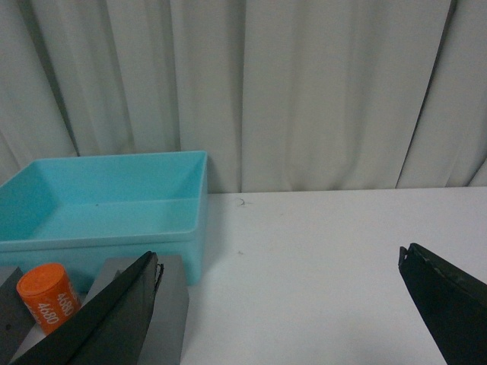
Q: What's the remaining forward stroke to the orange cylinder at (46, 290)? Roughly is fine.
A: The orange cylinder at (46, 290) is 14 cm ahead.
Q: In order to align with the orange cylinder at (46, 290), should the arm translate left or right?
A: That's left.
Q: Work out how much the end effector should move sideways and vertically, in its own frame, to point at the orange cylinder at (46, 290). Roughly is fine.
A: Move the gripper 22 cm to the left and 19 cm down.
